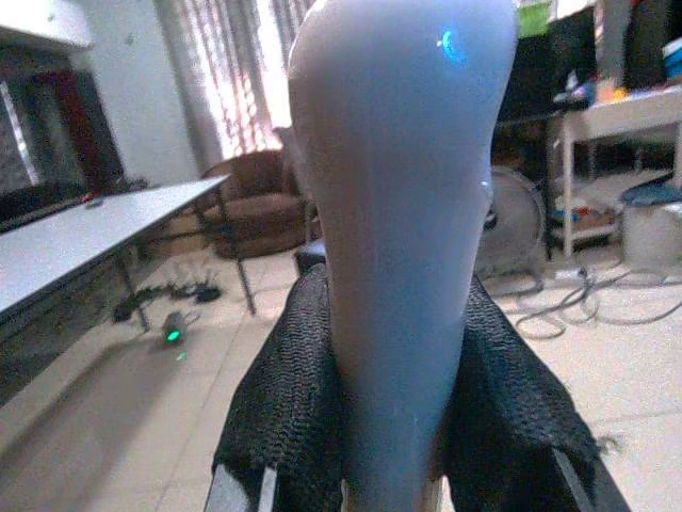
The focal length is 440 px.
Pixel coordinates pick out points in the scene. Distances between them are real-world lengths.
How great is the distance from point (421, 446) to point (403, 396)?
0.011 metres

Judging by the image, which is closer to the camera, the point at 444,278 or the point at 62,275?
the point at 444,278

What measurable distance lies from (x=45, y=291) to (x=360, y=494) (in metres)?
0.869

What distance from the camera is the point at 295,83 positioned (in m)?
0.063

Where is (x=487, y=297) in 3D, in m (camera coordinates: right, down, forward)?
(0.025, 0.007, 0.075)

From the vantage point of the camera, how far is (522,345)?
66mm

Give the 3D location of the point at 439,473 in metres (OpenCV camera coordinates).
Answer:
(0.016, 0.036, 0.072)

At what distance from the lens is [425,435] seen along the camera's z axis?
66mm

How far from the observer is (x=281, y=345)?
2.60 inches

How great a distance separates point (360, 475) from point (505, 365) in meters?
0.029

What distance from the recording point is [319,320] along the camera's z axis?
69 millimetres

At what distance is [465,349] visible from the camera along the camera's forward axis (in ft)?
0.219

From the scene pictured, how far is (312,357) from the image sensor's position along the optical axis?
0.209ft

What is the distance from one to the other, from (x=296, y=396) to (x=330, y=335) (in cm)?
1.2

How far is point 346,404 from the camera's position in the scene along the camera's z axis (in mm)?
66

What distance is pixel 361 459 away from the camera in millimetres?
69

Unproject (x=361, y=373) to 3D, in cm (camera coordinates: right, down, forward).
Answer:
(0.2, 1.7, 6.3)

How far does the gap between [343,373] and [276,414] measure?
0.49 inches
